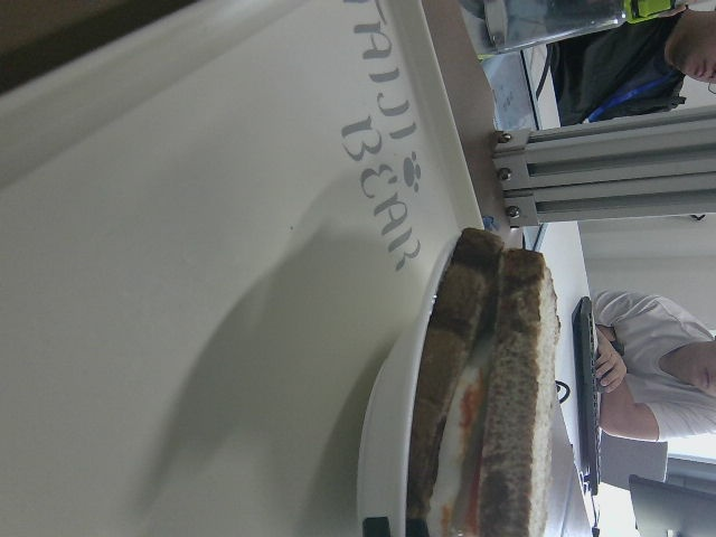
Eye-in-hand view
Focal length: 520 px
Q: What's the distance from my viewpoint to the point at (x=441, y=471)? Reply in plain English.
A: 16.2 cm or so.
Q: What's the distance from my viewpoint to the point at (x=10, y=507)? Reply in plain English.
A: 10.4 cm or so.
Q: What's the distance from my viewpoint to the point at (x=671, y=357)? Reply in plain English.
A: 150.0 cm or so.
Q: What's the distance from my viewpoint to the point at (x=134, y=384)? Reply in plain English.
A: 12.8 cm or so.
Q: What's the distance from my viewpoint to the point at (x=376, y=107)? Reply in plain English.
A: 22.9 cm or so.
